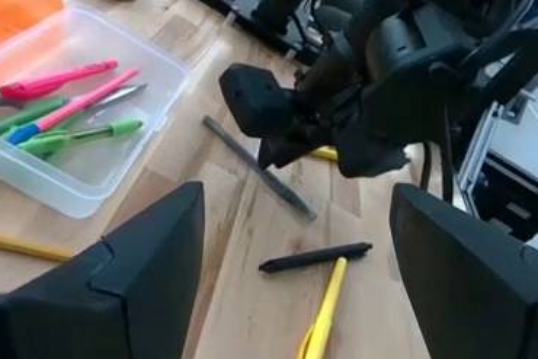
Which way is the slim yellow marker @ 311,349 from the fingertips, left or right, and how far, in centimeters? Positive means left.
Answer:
-2.4
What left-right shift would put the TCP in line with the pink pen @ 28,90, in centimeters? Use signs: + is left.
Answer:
18.8
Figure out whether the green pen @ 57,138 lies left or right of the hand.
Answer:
left
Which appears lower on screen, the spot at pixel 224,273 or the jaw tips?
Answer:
the spot at pixel 224,273
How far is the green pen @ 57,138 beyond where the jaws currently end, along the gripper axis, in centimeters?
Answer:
21.3
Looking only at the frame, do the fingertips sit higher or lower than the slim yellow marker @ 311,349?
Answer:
higher
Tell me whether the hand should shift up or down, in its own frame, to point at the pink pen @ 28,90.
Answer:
down
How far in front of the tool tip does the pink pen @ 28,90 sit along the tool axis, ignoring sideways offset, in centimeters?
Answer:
24.5
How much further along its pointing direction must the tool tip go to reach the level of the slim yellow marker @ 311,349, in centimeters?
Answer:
15.9
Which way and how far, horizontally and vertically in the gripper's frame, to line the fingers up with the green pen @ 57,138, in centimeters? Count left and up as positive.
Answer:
(15.6, -6.7)
